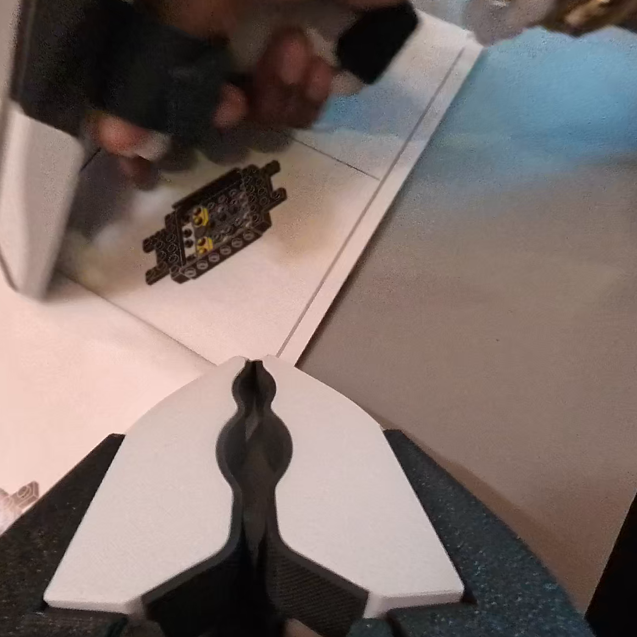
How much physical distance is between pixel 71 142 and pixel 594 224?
18.9 centimetres

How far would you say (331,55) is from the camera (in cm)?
16.5

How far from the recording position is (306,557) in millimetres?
64

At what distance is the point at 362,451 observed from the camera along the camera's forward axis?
0.089 metres

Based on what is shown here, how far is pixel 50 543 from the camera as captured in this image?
6.1 centimetres

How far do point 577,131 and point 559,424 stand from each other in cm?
12.9

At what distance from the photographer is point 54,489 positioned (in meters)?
0.072

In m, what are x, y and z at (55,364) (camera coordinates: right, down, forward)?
(-0.086, 0.015, 0.132)

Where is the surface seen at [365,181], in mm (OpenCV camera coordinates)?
(15, -50, 187)

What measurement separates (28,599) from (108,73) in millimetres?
115

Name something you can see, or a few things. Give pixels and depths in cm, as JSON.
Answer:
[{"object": "printed brick drawing", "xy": [214, 224], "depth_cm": 16.7}, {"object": "grey bench", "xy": [528, 321], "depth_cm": 17.5}]

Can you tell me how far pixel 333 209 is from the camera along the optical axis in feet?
0.587

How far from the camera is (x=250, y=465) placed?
133mm

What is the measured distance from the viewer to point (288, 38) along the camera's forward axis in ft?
0.482
